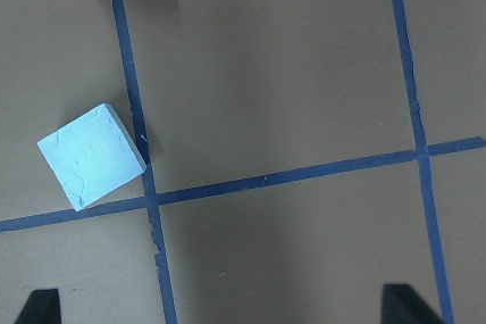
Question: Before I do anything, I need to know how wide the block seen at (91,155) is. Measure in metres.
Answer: 0.062

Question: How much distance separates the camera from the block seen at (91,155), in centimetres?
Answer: 39.8

